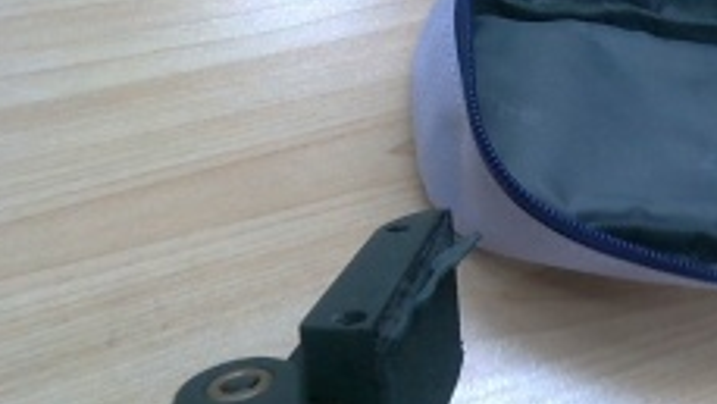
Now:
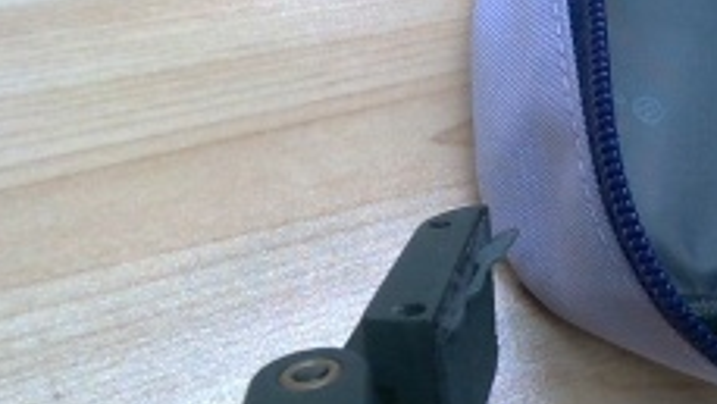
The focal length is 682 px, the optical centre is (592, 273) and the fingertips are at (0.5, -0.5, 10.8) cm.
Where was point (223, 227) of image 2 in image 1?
[253, 209]
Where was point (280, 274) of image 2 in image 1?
[293, 236]
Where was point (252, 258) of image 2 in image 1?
[274, 227]
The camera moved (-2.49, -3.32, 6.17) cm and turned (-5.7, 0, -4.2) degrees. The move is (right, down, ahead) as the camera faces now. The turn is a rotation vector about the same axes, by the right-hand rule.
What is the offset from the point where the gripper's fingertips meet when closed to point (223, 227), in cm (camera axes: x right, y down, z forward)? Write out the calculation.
Match in image 1: (253, 209)
Lens distortion: small
Without the rotation = (253, 209) rotated by (5.7, 0, 4.2) degrees = (256, 114)
Shift in y = 114 - 227 = -113 px
Pixels from centre = 114 - 273 = -159 px
Depth = (focal length * move down - pixels from centre * move ahead) / shift = (682 * (-3.32) - (-159) * 6.17) / (-113) = (-2264.24 - (-981.03)) / (-113) = -1283.21 / (-113) = 11.4 cm
Right of the camera = (x - centre x) * depth / focal length = (223 - 592) * 11.4 / 682 = -6.2 cm
Down from the camera = (y - centre y) * depth / focal length = (227 - 273) * 11.4 / 682 = -0.8 cm
From the fingertips = (right, down, depth) - fingertips = (-6.2, -0.8, 11.4) - (0.5, -0.5, 10.8) = (-6.7, -0.3, 0.6) cm
Between the fingers? no
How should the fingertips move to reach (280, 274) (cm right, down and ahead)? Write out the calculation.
Match in image 1: (293, 236)
Lens distortion: small
Without the rotation = (293, 236) rotated by (5.7, 0, 4.2) degrees = (295, 145)
Shift in y = 145 - 274 = -129 px
Pixels from centre = 145 - 273 = -128 px
Depth = (focal length * move down - pixels from centre * move ahead) / shift = (682 * (-3.32) - (-128) * 6.17) / (-129) = (-2264.24 - (-789.76)) / (-129) = -1474.48 / (-129) = 11.4 cm
Right of the camera = (x - centre x) * depth / focal length = (280 - 592) * 11.4 / 682 = -5.2 cm
Down from the camera = (y - centre y) * depth / focal length = (274 - 273) * 11.4 / 682 = 0.0 cm
From the fingertips = (right, down, depth) - fingertips = (-5.2, 0.0, 11.4) - (0.5, -0.5, 10.8) = (-5.7, 0.5, 0.6) cm
Between the fingers? no
